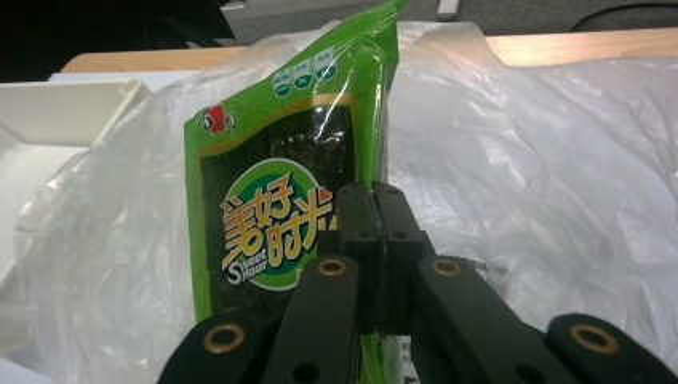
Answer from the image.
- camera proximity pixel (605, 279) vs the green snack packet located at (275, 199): green snack packet located at (275, 199)
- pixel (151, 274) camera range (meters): 0.202
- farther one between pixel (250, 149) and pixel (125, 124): pixel (125, 124)
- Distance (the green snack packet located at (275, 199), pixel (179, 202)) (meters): 0.111
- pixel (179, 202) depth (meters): 0.218
